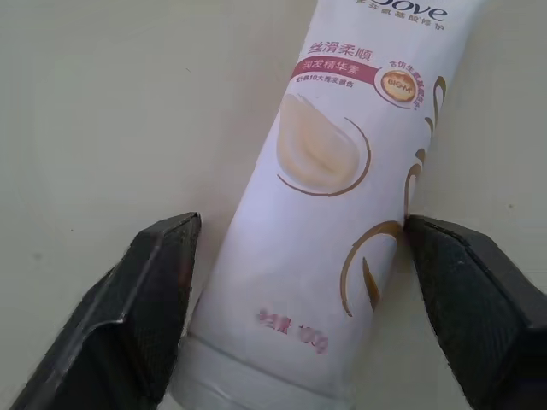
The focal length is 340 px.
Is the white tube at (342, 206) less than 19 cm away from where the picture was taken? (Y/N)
Y

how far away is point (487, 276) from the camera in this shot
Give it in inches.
about 2.5 in

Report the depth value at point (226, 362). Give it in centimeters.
about 7.5 cm

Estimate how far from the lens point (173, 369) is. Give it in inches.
about 3.0 in

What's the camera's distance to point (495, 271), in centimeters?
about 6.4 cm

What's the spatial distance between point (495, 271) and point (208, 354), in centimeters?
about 6.2 cm

